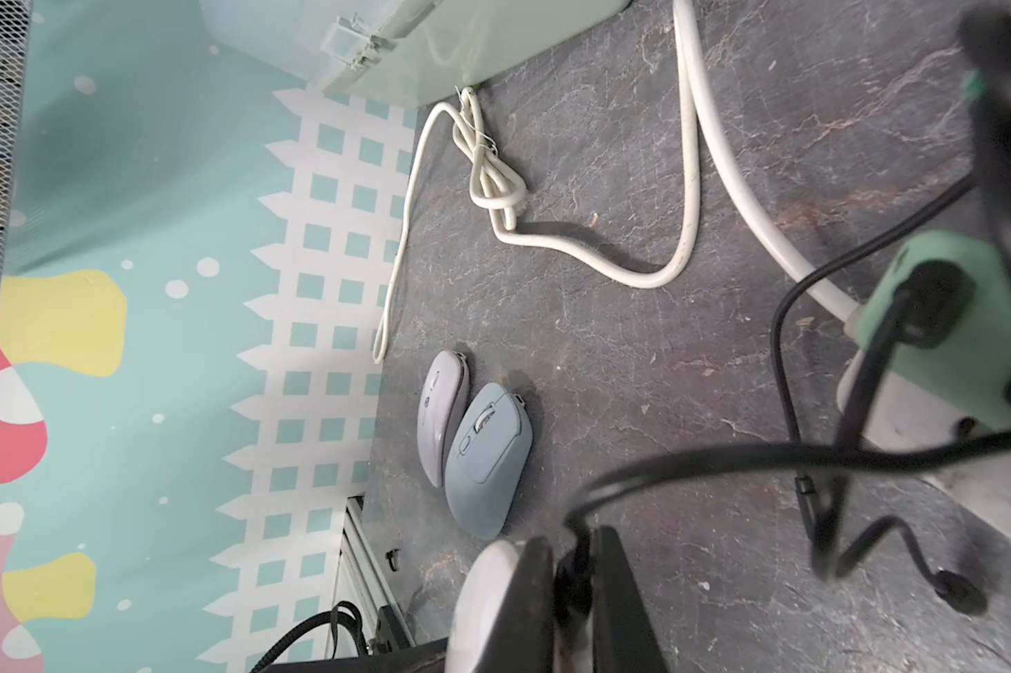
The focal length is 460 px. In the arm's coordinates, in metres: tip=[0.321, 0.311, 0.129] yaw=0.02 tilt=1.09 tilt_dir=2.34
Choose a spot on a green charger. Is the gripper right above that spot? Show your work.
Green charger: pixel (967, 375)
Where the gripper would land: (825, 519)
Offset right in the image: about 0.061 m
Offset up in the image: about 0.036 m
Image right, in the arm's axes = (cos(yaw), sin(yaw)) = (cos(0.02), sin(0.02)) = (1.000, 0.020)
Image up, in the arm's axes = (-sin(yaw), cos(yaw)) = (-0.020, 1.000)
Move = offset right * image right + offset up * image up = 0.061 * (1.000, 0.020) + 0.036 * (-0.020, 1.000) = (0.060, 0.037) m
Target = tip + move = (0.321, 0.311) + (0.060, 0.037) = (0.381, 0.348) m
Distance to move = sqrt(0.060^2 + 0.037^2) = 0.070 m
Lined up (within 0.02 m)? 0.070 >= 0.02, so no
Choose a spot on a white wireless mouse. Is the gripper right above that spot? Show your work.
White wireless mouse: pixel (443, 398)
Where the gripper would land: (825, 519)
Offset right in the image: about -0.295 m
Offset up in the image: about 0.052 m
Image right, in the arm's axes = (cos(yaw), sin(yaw)) = (cos(0.02), sin(0.02)) = (1.000, 0.020)
Image up, in the arm's axes = (-sin(yaw), cos(yaw)) = (-0.020, 1.000)
Move = offset right * image right + offset up * image up = -0.295 * (1.000, 0.020) + 0.052 * (-0.020, 1.000) = (-0.296, 0.046) m
Target = tip + move = (0.321, 0.311) + (-0.296, 0.046) = (0.025, 0.357) m
Distance to move = sqrt((-0.296)^2 + 0.046^2) = 0.300 m
Lined up (within 0.02 m)? 0.300 >= 0.02, so no
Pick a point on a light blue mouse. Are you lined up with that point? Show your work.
Light blue mouse: pixel (494, 438)
Where the gripper would land: (825, 519)
Offset right in the image: about -0.199 m
Offset up in the image: about 0.023 m
Image right, in the arm's axes = (cos(yaw), sin(yaw)) = (cos(0.02), sin(0.02)) = (1.000, 0.020)
Image up, in the arm's axes = (-sin(yaw), cos(yaw)) = (-0.020, 1.000)
Move = offset right * image right + offset up * image up = -0.199 * (1.000, 0.020) + 0.023 * (-0.020, 1.000) = (-0.199, 0.019) m
Target = tip + move = (0.321, 0.311) + (-0.199, 0.019) = (0.122, 0.330) m
Distance to move = sqrt((-0.199)^2 + 0.019^2) = 0.200 m
Lined up (within 0.02 m)? 0.200 >= 0.02, so no
